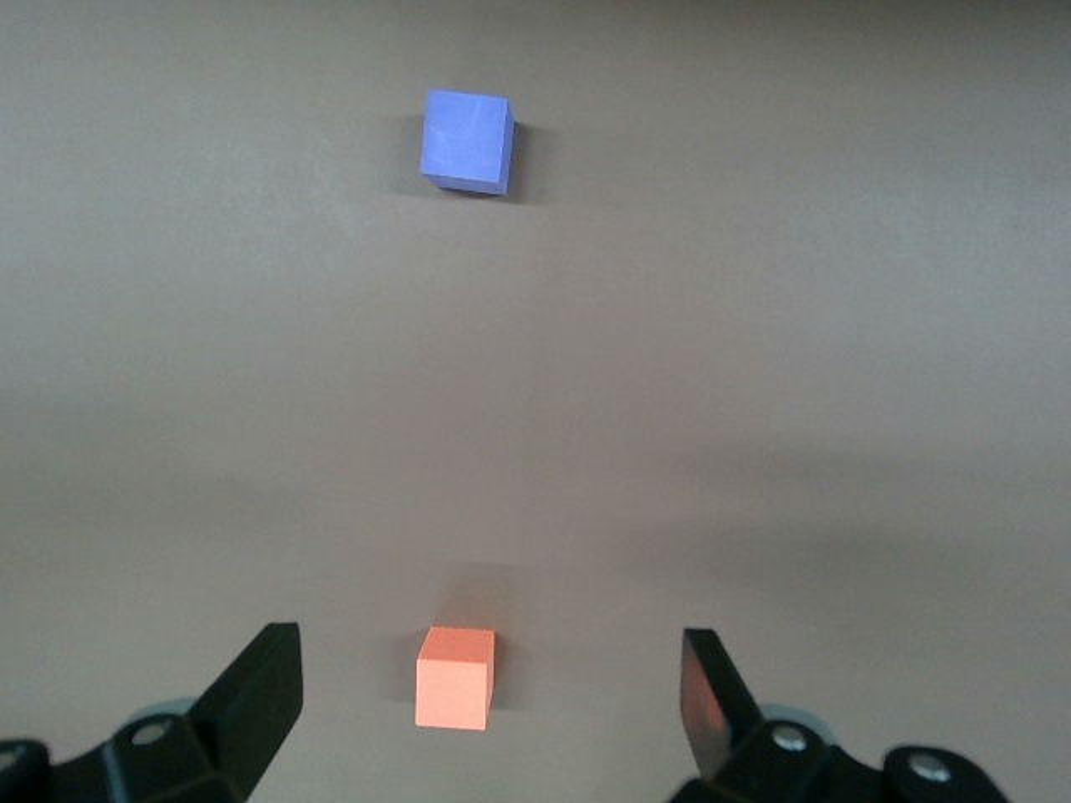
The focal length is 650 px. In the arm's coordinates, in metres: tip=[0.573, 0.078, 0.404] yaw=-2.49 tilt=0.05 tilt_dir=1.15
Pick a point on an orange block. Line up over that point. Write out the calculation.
Orange block: pixel (456, 661)
Spot straight below the gripper: (542, 408)
Offset right in the image ≈ -0.074 m
Offset up in the image ≈ -0.209 m
Image right, in the arm's axes = (cos(yaw), sin(yaw)) = (cos(-2.49), sin(-2.49)) = (-0.795, -0.606)
Image up, in the arm's axes = (-sin(yaw), cos(yaw)) = (0.606, -0.795)
Move = offset right * image right + offset up * image up = -0.074 * (-0.795, -0.606) + (-0.209) * (0.606, -0.795) = (-0.068, 0.211) m
Goal = tip + move = (0.573, 0.078) + (-0.068, 0.211) = (0.505, 0.289) m
Distance to move = sqrt((-0.068)^2 + 0.211^2) = 0.222 m
Already lined up (within 0.02 m)? 0.222 >= 0.02, so no
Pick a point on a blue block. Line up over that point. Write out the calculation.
Blue block: pixel (466, 151)
Spot straight below the gripper: (542, 408)
Offset right in the image ≈ -0.051 m
Offset up in the image ≈ 0.201 m
Image right, in the arm's axes = (cos(yaw), sin(yaw)) = (cos(-2.49), sin(-2.49)) = (-0.795, -0.606)
Image up, in the arm's axes = (-sin(yaw), cos(yaw)) = (0.606, -0.795)
Move = offset right * image right + offset up * image up = -0.051 * (-0.795, -0.606) + 0.201 * (0.606, -0.795) = (0.162, -0.129) m
Goal = tip + move = (0.573, 0.078) + (0.162, -0.129) = (0.735, -0.051) m
Distance to move = sqrt(0.162^2 + (-0.129)^2) = 0.207 m
Already lined up (within 0.02 m)? 0.207 >= 0.02, so no
